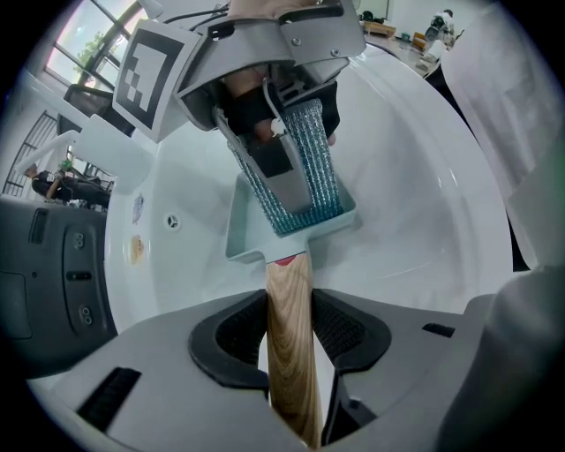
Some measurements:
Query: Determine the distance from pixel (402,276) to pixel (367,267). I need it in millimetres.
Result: 35 mm
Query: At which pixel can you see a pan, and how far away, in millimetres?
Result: (243,234), 199 mm
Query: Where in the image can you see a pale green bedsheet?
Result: I don't see a pale green bedsheet.
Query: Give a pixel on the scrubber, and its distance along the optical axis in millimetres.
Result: (318,160), 108 mm
